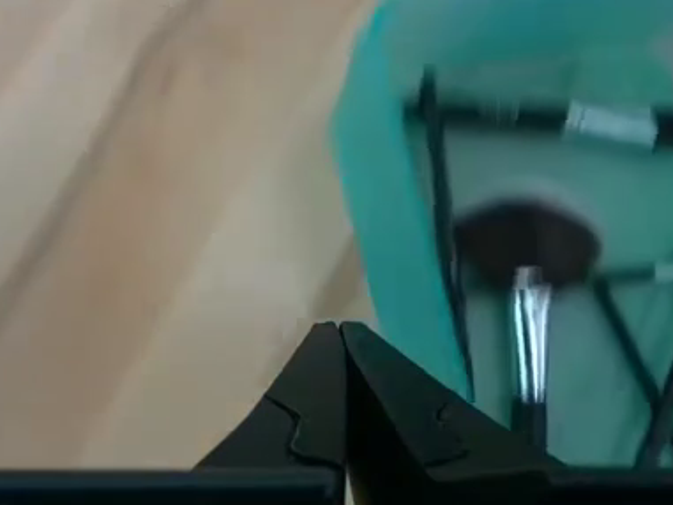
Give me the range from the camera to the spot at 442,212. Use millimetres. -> 237 mm.
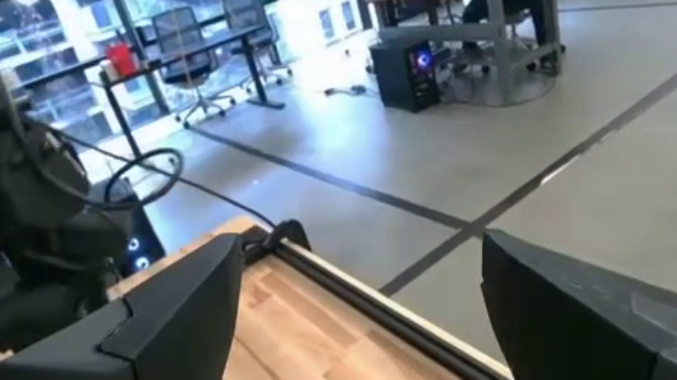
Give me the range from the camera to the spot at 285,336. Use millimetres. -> 663 mm.
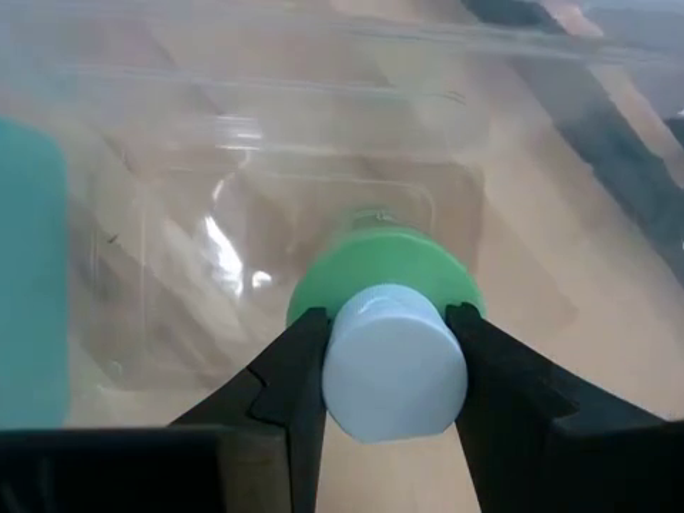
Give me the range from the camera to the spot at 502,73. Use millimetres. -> 235 mm.
